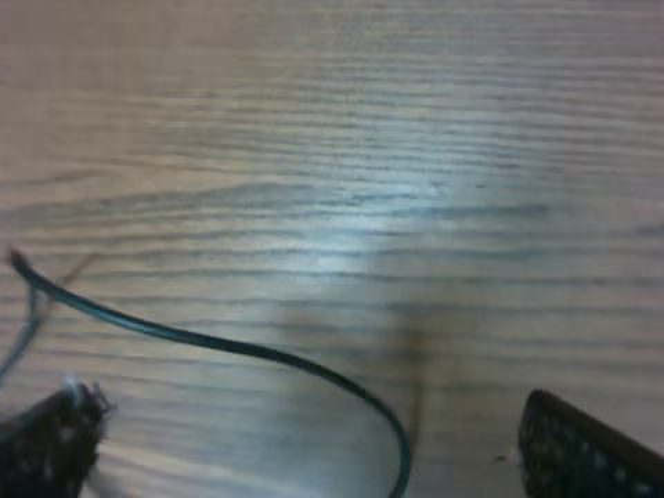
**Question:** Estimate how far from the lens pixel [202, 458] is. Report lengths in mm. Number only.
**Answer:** 186

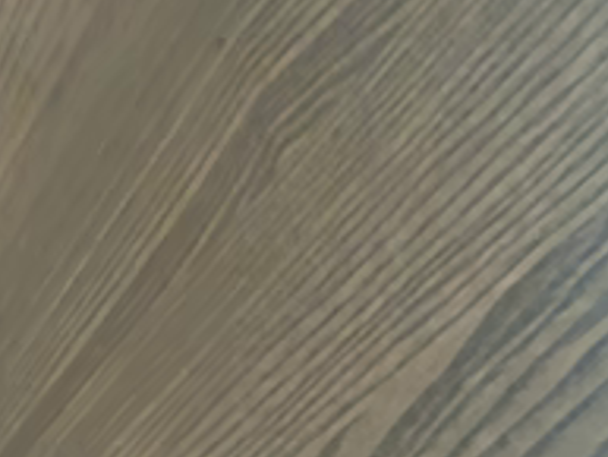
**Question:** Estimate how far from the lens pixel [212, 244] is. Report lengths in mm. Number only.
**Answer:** 357

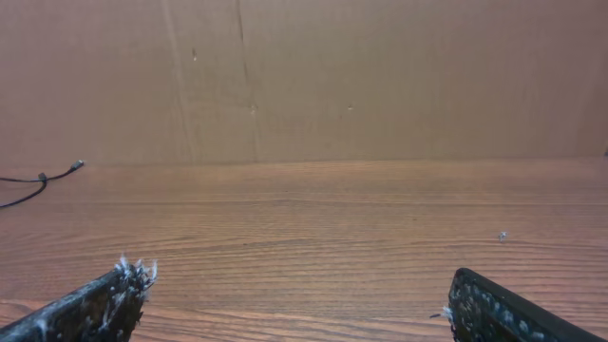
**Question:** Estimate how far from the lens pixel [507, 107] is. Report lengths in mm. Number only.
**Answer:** 555

